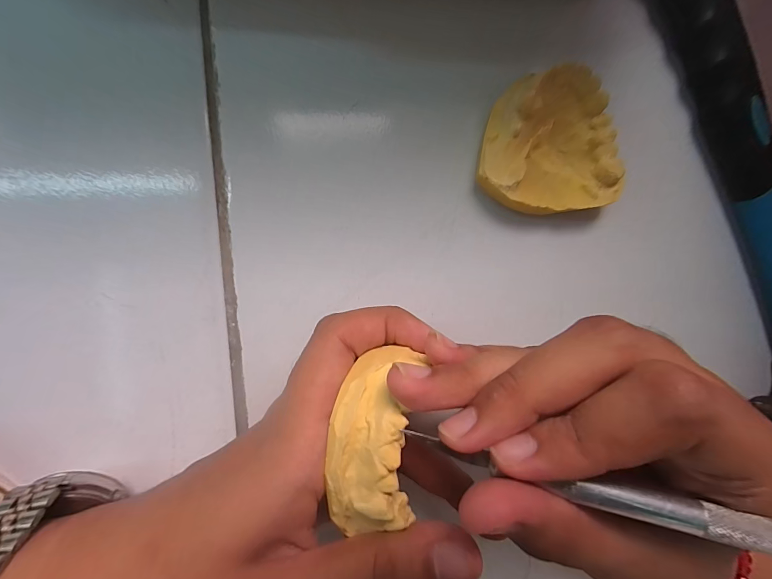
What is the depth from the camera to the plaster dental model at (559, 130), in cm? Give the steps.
Edges: (551, 67), (551, 214)
Real size across the line of sight ≈ 6.4 cm
Size in the image = 214 - 67 = 147 px
Focal length ≈ 350 px
Distance = focal length × real size / size in the image = 350 × 6.4 / 147 = 15.2 cm
